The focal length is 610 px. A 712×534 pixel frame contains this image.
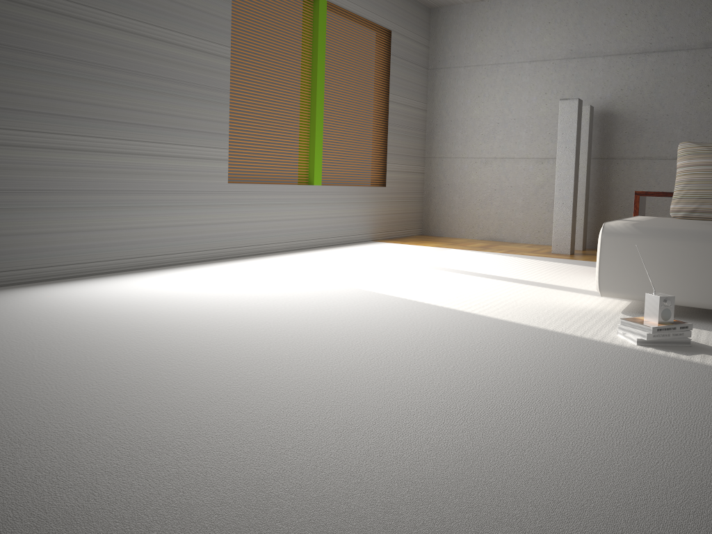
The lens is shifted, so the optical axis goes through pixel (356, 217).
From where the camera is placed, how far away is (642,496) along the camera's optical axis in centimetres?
144

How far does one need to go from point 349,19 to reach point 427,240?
288cm

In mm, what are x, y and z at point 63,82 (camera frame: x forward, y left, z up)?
(4017, 1911, 885)

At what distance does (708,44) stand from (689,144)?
2.70 meters

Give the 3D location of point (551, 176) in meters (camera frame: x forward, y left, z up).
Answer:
(7.68, -2.45, 0.51)

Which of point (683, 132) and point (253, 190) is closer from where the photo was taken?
point (253, 190)

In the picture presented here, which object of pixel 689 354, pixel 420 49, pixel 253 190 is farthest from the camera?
pixel 420 49

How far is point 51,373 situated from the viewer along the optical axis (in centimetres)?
217

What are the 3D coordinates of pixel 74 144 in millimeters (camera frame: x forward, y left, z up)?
(4110, 1881, 492)

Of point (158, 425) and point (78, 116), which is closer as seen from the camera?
point (158, 425)

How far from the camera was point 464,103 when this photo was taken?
325 inches

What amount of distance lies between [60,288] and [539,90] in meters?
6.07

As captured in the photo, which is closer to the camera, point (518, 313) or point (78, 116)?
point (518, 313)

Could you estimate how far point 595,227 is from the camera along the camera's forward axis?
24.4 ft

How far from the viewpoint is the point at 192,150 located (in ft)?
16.4

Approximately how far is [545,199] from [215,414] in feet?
21.5

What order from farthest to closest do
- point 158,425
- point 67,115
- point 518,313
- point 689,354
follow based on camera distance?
point 67,115 > point 518,313 > point 689,354 > point 158,425

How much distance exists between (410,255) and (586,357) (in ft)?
11.7

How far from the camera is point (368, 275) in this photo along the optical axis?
15.5 feet

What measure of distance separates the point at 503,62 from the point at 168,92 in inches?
188

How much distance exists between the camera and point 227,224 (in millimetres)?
5371

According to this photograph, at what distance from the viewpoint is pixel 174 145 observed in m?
4.83

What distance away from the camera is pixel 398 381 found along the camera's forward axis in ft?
7.27
